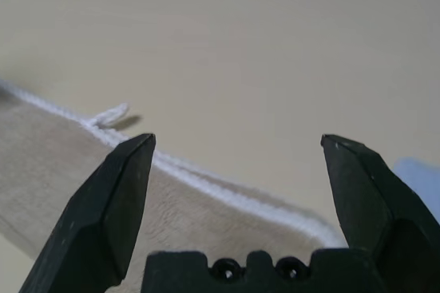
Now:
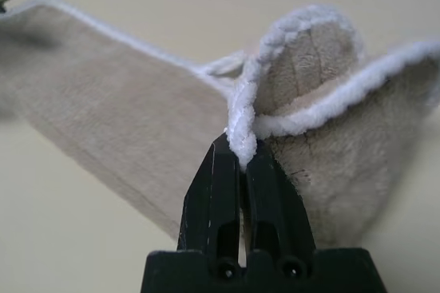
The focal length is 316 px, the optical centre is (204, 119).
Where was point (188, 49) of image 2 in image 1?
[84, 106]
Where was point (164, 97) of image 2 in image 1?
[54, 146]
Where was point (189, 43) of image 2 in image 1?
[87, 101]
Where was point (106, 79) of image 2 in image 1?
[8, 133]
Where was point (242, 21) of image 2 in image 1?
[134, 83]
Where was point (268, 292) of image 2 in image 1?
on the gripper
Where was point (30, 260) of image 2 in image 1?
out of view
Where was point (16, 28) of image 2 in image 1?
out of view
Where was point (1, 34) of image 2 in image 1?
out of view
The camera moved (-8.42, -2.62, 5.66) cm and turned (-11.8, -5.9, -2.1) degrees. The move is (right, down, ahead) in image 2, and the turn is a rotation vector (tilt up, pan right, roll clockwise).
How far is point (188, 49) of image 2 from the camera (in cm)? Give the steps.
Match in image 1: (84, 106)
Lens distortion: small
Without the rotation = (84, 106) rotated by (11.8, 5.9, 2.1) degrees = (119, 37)
Disparity in x = 119 - 188 = -69 px
Pixels from centre = 119 - 204 = -85 px
Depth = (focal length * move right - pixels from centre * move ahead) / disparity = (316 * (-8.42) - (-85) * 5.66) / (-69) = (-2660.72 - (-481.1)) / (-69) = -2179.62 / (-69) = 31.6 cm
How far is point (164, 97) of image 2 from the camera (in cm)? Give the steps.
Match in image 1: (54, 146)
Lens distortion: small
Without the rotation = (54, 146) rotated by (11.8, 5.9, 2.1) degrees = (92, 76)
Disparity in x = 92 - 164 = -72 px
Pixels from centre = 92 - 204 = -112 px
Depth = (focal length * move right - pixels from centre * move ahead) / disparity = (316 * (-8.42) - (-112) * 5.66) / (-72) = (-2660.72 - (-633.92)) / (-72) = -2026.8 / (-72) = 28.1 cm
